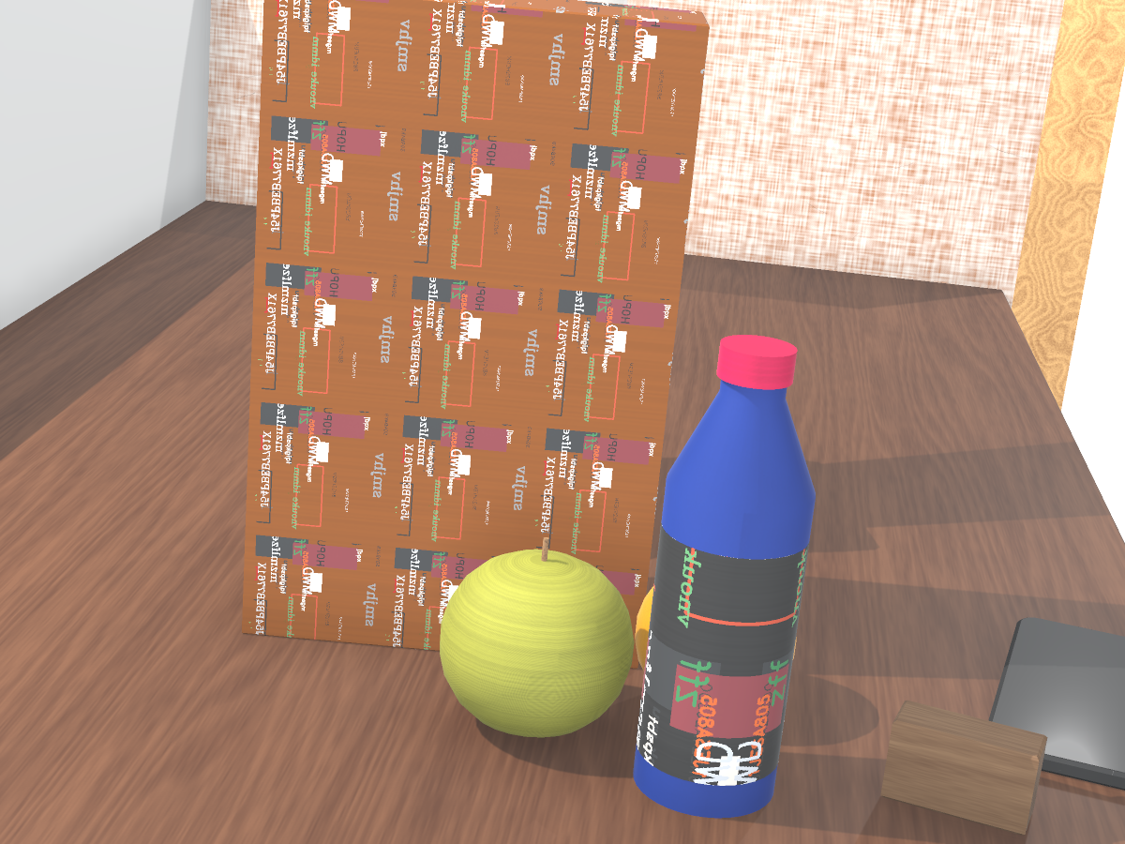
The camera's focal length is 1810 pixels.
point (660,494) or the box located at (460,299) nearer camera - The box located at (460,299)
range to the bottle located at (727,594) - 70.4 cm
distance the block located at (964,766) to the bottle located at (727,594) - 13.2 cm
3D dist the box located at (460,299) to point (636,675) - 19.7 cm
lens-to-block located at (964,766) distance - 74.4 cm
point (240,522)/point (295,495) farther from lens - Point (240,522)
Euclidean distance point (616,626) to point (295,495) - 17.0 cm
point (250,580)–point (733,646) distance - 25.4 cm
